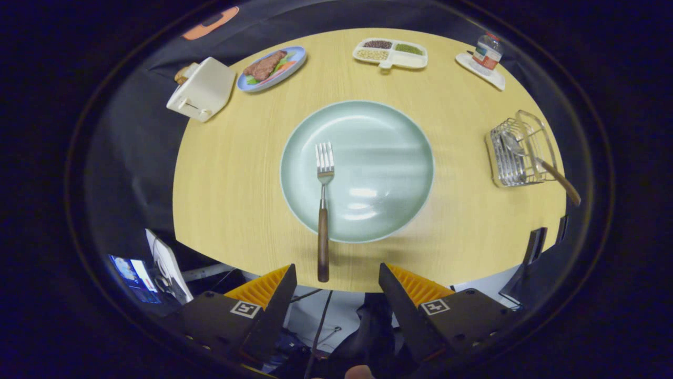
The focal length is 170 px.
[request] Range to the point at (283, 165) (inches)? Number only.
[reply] 8.9
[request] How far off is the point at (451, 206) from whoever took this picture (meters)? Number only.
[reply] 0.197
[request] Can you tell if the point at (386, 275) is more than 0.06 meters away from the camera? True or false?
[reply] true
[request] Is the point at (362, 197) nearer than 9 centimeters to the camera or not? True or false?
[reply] false
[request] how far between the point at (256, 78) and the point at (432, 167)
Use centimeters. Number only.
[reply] 44.6
